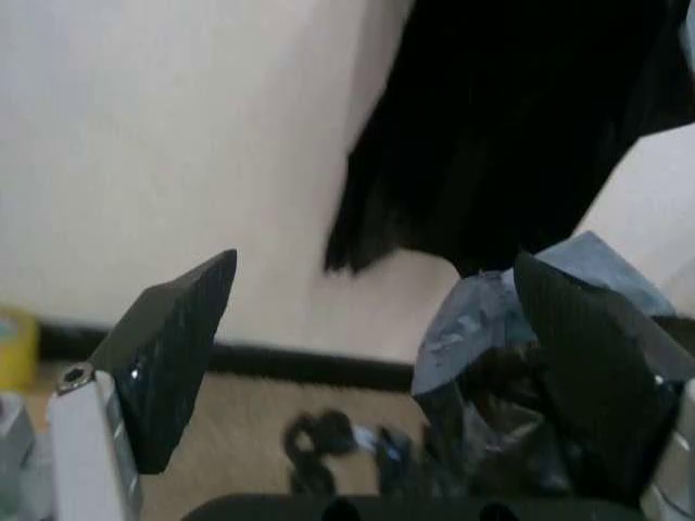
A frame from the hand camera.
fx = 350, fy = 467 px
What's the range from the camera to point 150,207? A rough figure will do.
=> 0.40m
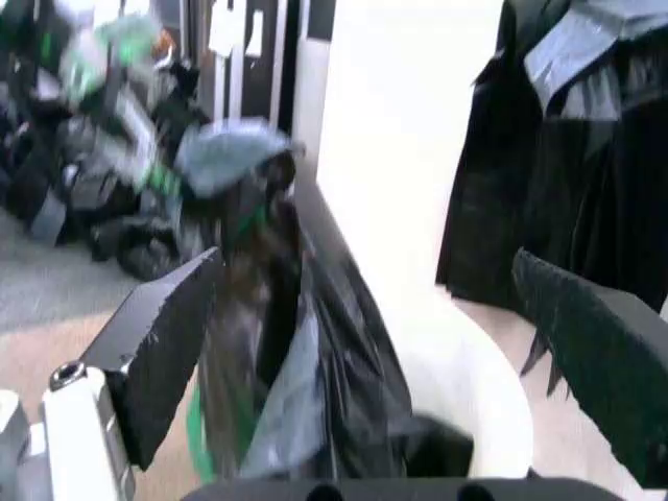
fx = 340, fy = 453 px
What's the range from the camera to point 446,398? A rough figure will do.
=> 0.39m
